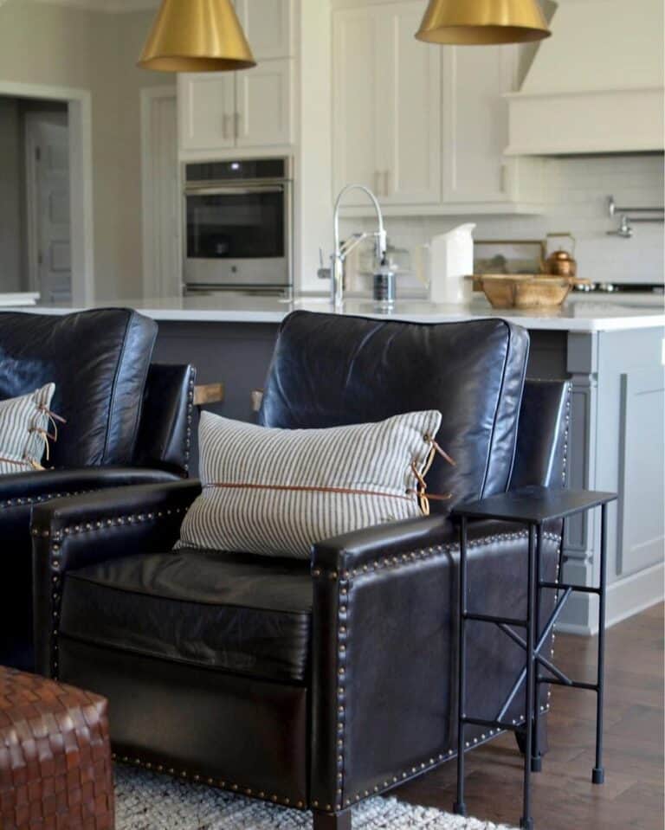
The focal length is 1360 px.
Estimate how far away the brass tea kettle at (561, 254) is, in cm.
691.0
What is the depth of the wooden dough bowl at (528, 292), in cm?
443.8
